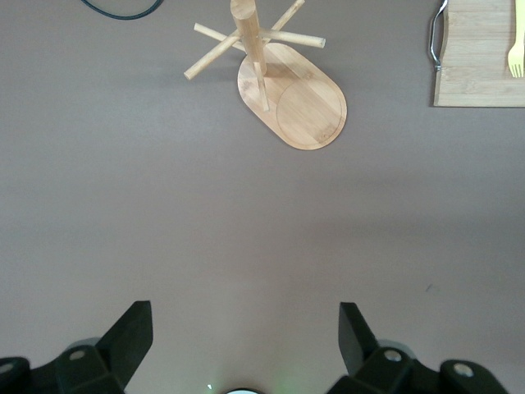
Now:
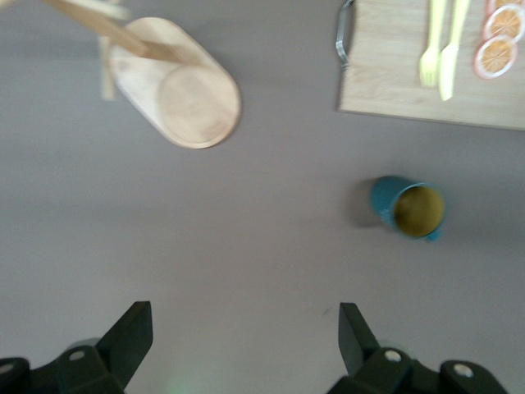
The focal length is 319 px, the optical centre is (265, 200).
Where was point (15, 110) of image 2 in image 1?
[155, 131]
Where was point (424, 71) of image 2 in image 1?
[512, 64]
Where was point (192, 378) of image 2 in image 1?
[307, 360]
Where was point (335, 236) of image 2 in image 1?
[434, 219]
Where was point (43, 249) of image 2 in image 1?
[176, 249]
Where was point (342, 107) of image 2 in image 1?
[437, 103]
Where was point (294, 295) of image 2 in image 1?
[398, 275]
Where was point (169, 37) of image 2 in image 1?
[285, 58]
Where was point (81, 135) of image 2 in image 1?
[210, 147]
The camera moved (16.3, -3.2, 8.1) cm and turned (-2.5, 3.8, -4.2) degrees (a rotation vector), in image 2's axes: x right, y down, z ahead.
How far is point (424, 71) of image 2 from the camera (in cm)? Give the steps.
In image 1: (512, 64)
Lens distortion: small
With the camera's turn undone = (512, 64) rotated by (2.5, -3.8, 4.2) degrees = (493, 72)
Disparity in x = 493 − 424 = 69 px
Pixels from centre = 493 − 265 = 228 px
Depth = (focal length × move right − pixels from centre × move ahead) / disparity = (319 × 16.3 − 228 × 8.1) / 69 = (5199.7 − 1846.8) / 69 = 3352.9 / 69 = 48.6 cm
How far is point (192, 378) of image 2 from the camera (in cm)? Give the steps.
In image 1: (307, 360)
Lens distortion: small
With the camera's turn undone = (307, 360) rotated by (2.5, -3.8, 4.2) degrees = (274, 344)
Disparity in x = 274 − 192 = 82 px
Pixels from centre = 274 − 265 = 9 px
Depth = (focal length × move right − pixels from centre × move ahead) / disparity = (319 × 16.3 − 9 × 8.1) / 82 = (5199.7 − 72.9) / 82 = 5126.8 / 82 = 62.5 cm
